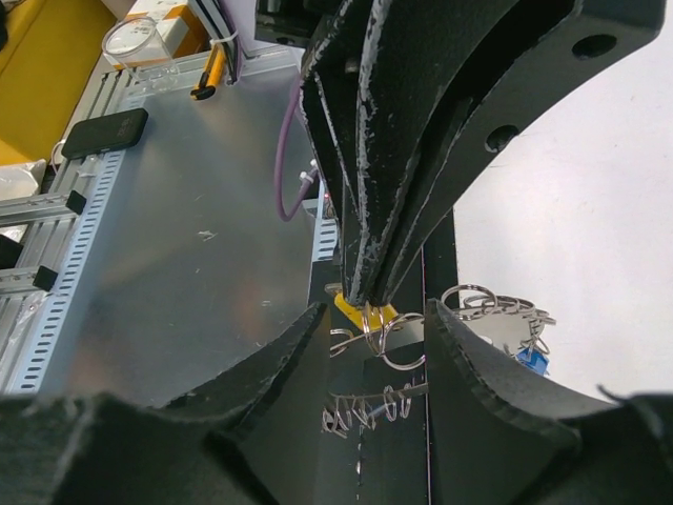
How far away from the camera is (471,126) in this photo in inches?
4.32

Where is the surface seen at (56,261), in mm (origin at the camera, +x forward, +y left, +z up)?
(669, 388, -13)

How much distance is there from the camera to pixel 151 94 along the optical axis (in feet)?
2.607

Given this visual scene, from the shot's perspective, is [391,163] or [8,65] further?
[8,65]

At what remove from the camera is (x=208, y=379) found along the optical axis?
0.502m

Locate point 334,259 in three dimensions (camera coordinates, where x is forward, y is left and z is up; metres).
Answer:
(0.518, 0.001, -0.008)

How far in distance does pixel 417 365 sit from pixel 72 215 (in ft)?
1.844

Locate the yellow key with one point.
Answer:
(352, 311)

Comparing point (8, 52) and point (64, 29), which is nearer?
point (8, 52)

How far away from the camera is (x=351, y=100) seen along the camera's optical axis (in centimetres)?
13.9

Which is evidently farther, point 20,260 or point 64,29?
point 64,29

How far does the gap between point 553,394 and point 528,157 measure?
0.490 meters

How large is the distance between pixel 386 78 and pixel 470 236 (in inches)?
16.15

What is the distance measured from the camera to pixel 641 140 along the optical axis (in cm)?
46.9

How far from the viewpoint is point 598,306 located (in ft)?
1.325

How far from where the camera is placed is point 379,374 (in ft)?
1.444

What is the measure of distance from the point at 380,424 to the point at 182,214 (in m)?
0.390

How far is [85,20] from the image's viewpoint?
238.4cm

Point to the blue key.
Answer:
(533, 361)
